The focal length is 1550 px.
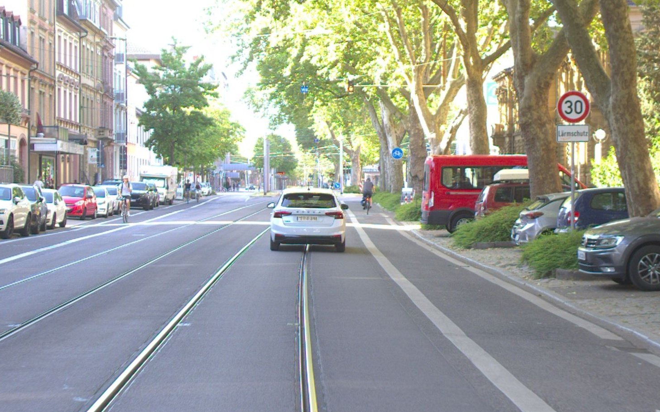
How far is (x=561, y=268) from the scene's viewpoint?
26.7 m

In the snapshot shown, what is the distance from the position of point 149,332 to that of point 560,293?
9.73 meters

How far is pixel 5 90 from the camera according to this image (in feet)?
228

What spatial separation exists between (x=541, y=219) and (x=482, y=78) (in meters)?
20.4

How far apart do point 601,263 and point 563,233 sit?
3.93m

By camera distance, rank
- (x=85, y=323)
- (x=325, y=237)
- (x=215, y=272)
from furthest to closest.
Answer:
1. (x=325, y=237)
2. (x=215, y=272)
3. (x=85, y=323)

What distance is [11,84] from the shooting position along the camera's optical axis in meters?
69.9

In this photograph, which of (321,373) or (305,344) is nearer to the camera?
(321,373)

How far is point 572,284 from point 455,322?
807 centimetres

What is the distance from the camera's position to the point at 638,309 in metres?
21.0

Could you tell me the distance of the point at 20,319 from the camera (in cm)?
1742

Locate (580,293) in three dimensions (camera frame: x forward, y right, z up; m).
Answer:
(23.61, 3.82, -1.33)

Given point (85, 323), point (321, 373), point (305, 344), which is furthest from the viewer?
point (85, 323)

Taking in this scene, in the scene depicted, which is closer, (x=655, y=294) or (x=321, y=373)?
(x=321, y=373)

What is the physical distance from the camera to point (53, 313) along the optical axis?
1817 cm

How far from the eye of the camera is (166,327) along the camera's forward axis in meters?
16.5

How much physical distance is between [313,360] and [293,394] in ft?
7.86

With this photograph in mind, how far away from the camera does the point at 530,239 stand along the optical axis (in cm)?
3381

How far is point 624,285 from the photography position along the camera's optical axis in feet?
82.5

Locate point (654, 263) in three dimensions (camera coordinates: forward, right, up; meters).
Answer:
(23.55, 4.92, -0.86)

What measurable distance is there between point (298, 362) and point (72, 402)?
2867 mm

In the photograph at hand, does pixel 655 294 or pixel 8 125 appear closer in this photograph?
pixel 655 294

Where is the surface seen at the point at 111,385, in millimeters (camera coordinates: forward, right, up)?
(11887, -1685, -1374)
